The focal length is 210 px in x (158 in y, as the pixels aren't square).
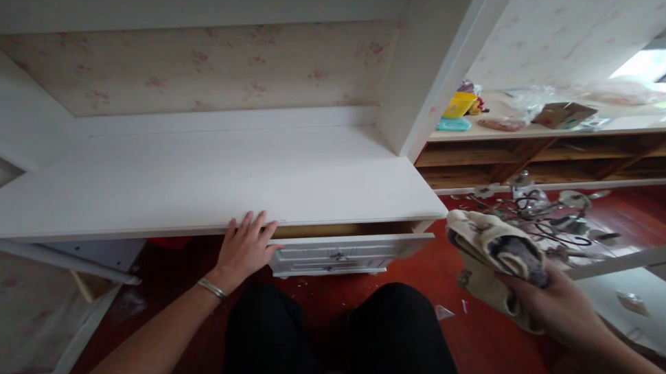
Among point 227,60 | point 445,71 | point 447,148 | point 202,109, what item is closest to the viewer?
point 445,71

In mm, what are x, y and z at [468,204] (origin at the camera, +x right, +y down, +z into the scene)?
(918, 155, 1599)

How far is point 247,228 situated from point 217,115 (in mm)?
649

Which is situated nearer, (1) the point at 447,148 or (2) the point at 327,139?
(2) the point at 327,139

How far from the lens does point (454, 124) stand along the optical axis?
1.147 meters

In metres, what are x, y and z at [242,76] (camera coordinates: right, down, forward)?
(-0.306, -0.489, 0.667)

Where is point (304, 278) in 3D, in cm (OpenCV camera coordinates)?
(-15.7, 63.2, 111.8)

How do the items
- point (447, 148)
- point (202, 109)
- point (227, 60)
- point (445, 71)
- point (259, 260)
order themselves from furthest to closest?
point (447, 148), point (202, 109), point (227, 60), point (445, 71), point (259, 260)

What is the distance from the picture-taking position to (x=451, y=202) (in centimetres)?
165.3

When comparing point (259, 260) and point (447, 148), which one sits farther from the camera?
point (447, 148)

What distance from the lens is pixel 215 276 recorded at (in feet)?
1.119

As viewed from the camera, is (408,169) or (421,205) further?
(408,169)

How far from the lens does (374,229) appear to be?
2.032 feet

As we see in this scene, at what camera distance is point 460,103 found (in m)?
1.102

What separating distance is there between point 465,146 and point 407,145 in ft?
2.710

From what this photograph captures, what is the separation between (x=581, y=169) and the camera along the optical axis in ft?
5.870

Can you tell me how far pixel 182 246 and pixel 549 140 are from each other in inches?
90.33

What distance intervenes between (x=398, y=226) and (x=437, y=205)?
11.8 cm

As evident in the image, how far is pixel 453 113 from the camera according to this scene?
1159 millimetres

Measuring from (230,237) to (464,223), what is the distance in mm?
415

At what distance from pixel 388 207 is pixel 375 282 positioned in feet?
2.836

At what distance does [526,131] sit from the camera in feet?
4.154

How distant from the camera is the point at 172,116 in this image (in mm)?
753
